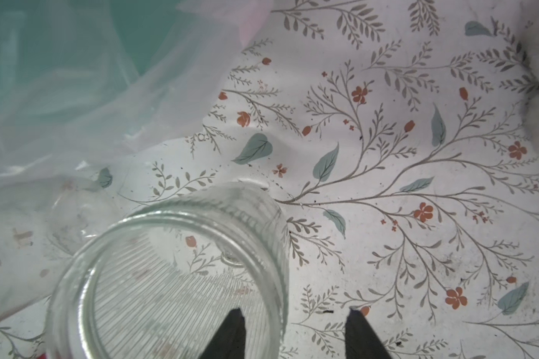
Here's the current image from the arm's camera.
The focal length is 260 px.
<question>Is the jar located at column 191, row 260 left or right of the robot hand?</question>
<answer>Should be left.</answer>
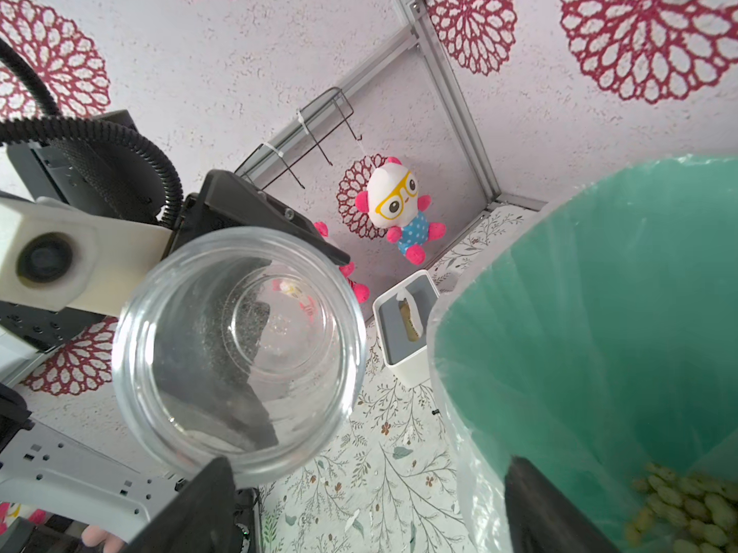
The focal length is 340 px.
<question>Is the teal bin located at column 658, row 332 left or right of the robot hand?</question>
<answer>Should be right.</answer>
